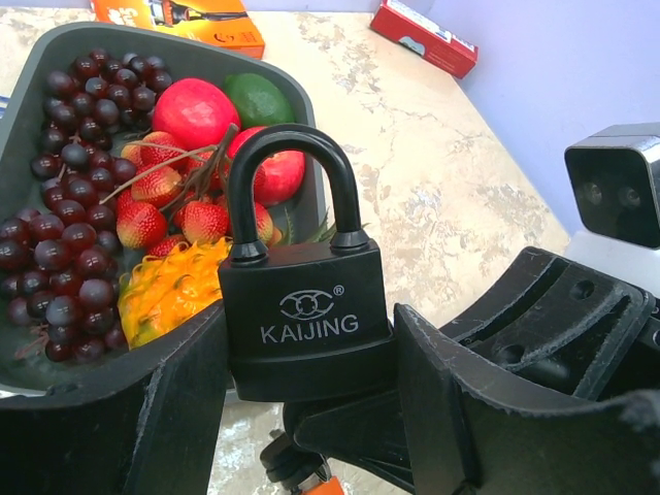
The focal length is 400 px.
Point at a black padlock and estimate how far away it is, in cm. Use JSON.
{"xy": [310, 329], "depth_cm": 12.8}
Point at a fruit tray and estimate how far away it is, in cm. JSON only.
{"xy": [31, 375], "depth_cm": 28.0}
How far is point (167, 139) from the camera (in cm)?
34.2
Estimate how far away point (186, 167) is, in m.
0.352
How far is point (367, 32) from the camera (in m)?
0.655
